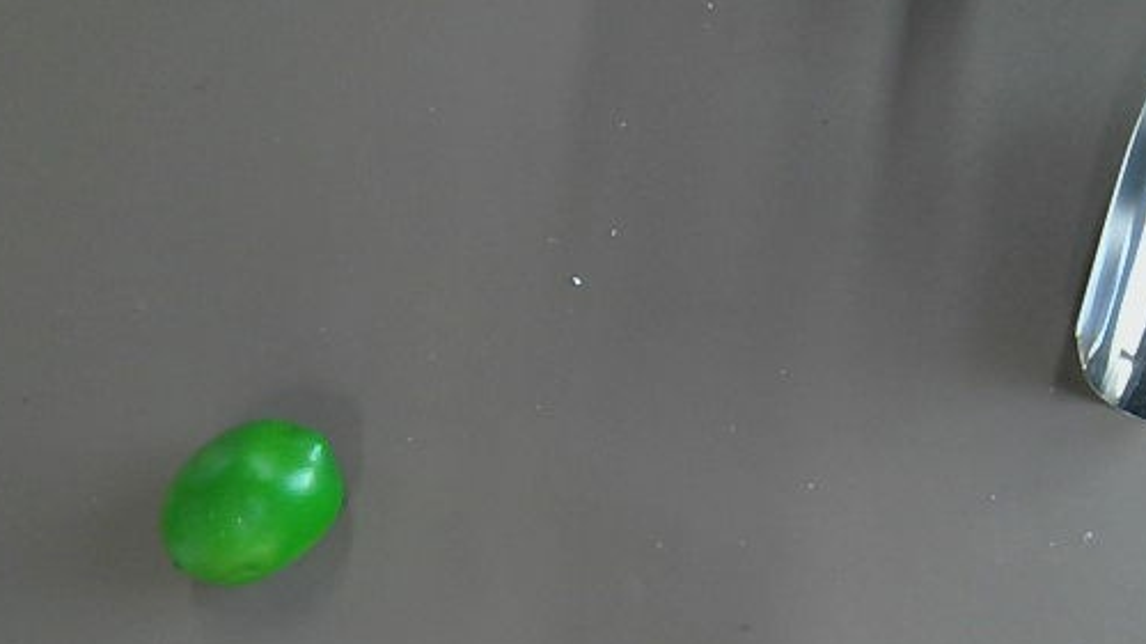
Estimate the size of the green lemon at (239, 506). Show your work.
Actual size ≈ 6.6 cm
Edges: (166, 543), (334, 459)
Apparent size = √((334 − 166)² + (543 − 459)²) = 188 px
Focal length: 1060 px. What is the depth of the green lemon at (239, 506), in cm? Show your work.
Depth = focal length × actual size / apparent size = 1060 × 6.6 / 188 = 37.2 cm
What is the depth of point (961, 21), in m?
0.399
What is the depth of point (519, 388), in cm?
40.9
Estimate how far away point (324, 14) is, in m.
0.427
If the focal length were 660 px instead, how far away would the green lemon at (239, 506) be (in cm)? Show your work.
Depth = focal length × actual size / apparent size = 660 × 6.6 / 188 = 23.2 cm
